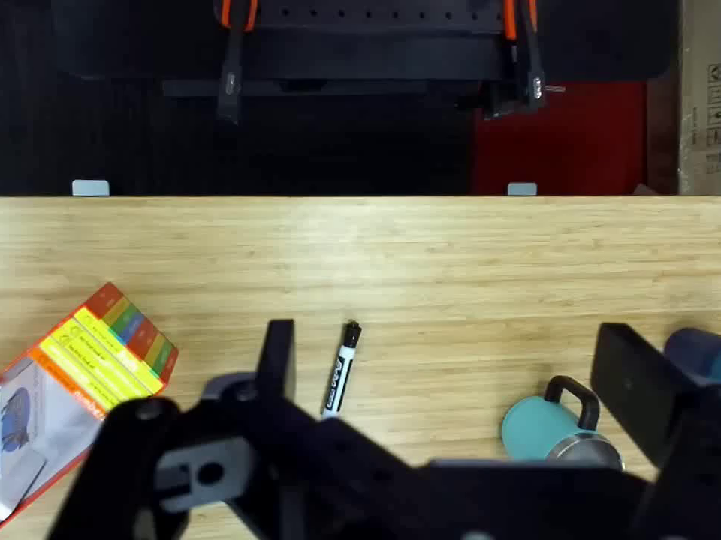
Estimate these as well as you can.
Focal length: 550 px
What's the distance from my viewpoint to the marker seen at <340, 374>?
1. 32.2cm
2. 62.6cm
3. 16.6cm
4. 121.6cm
2. 62.6cm
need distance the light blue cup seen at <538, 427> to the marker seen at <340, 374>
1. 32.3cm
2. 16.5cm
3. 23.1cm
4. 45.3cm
3. 23.1cm
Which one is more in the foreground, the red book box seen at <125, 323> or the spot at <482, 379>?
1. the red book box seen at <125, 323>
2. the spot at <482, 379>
1. the red book box seen at <125, 323>
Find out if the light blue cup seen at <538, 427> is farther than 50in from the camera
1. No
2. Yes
1. No
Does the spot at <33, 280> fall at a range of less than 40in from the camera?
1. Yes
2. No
1. Yes
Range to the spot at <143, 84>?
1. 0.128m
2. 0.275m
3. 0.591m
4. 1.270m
4. 1.270m
